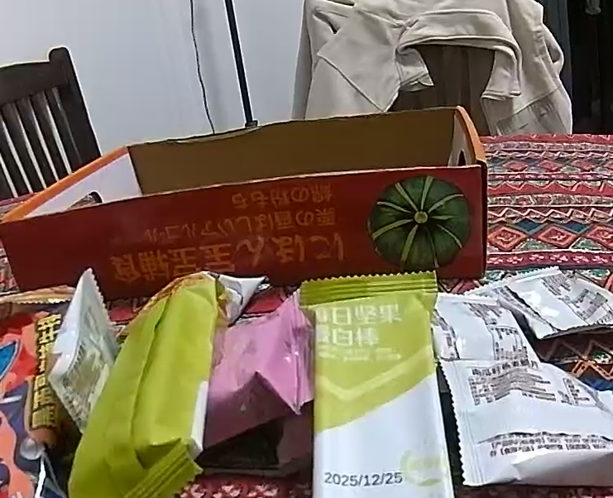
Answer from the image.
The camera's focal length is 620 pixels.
Prompt: Now determine: the point at (370, 106) or the point at (601, 59), which is farther from the camera? Answer in a sentence.
Response: Of the point at (370, 106) and the point at (601, 59), the one with the larger depth is the point at (601, 59).

Prompt: Seen from the camera, which is farther off, the point at (69, 224) or the point at (552, 304)? Answer in a sentence.
Response: In terms of distance to the camera, between the point at (69, 224) and the point at (552, 304) the larger belongs to the point at (69, 224).

Prompt: Tell me how far into the scene the point at (507, 35) sits, measured from the camera. I need it in cm. Answer in a sentence.
Response: The distance between the lens and the point at (507, 35) is 113.3 cm.

Prompt: Estimate how far from the lens the point at (436, 438) is. I need it in cm. Answer in a sentence.
Response: The image puts the point at (436, 438) at a depth of 18.3 cm.

Prompt: Is it more than 20 cm from the camera to the point at (35, 276)?
Response: yes

Prompt: Can you measure the point at (507, 35) to the point at (69, 224) (cm)? Answer in a sentence.
Response: Going straight from the point at (507, 35) to the point at (69, 224) covers 101.6 cm.

Prompt: distance between the point at (436, 438) and the point at (35, 276) (cm)? Answer in a sentence.
Response: The distance from the point at (436, 438) to the point at (35, 276) is 32.7 cm.

